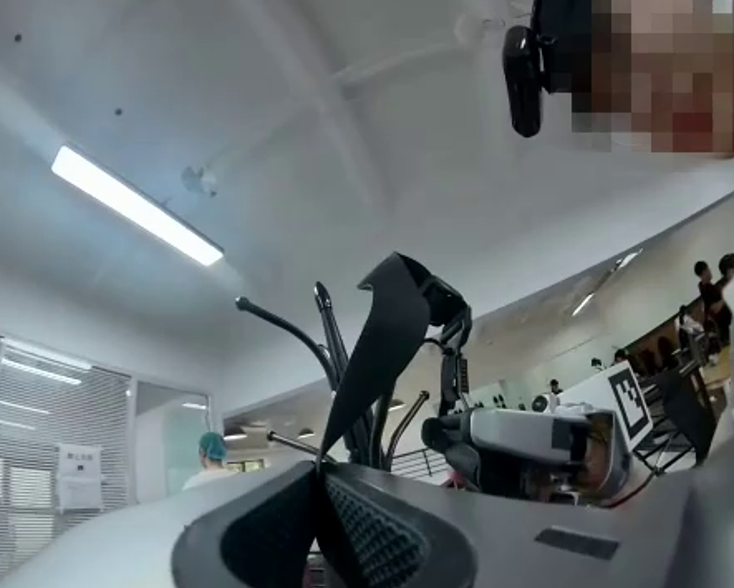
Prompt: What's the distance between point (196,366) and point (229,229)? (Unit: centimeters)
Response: Looks like 161.7 cm.

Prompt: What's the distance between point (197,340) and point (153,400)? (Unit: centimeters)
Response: Looks like 95.6 cm.

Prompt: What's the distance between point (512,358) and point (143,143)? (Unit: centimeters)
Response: Looks like 806.8 cm.

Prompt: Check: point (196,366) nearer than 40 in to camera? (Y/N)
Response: N

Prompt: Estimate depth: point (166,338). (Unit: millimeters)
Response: 2134 mm, roughly.

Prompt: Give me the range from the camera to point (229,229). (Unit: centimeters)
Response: The camera is 236.3 cm from point (229,229).

